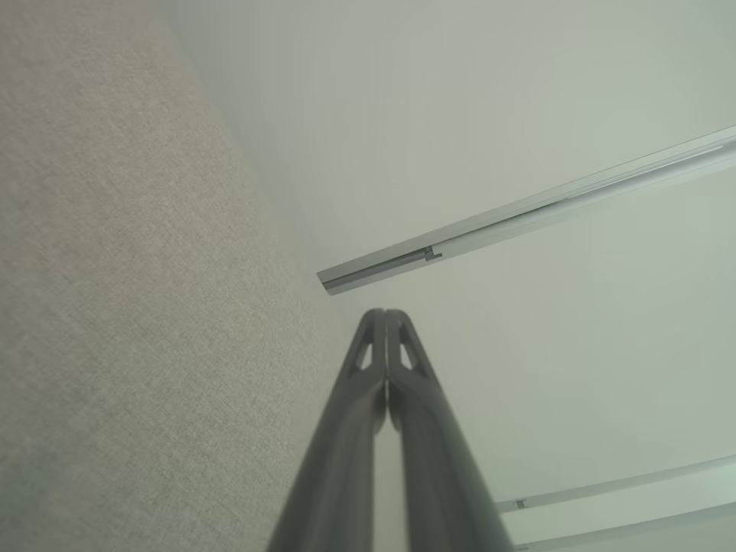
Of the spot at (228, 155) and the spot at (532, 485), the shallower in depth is the spot at (228, 155).
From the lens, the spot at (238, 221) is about 327 mm away.
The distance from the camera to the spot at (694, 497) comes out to 1160 mm.
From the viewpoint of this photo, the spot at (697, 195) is 676 mm away.
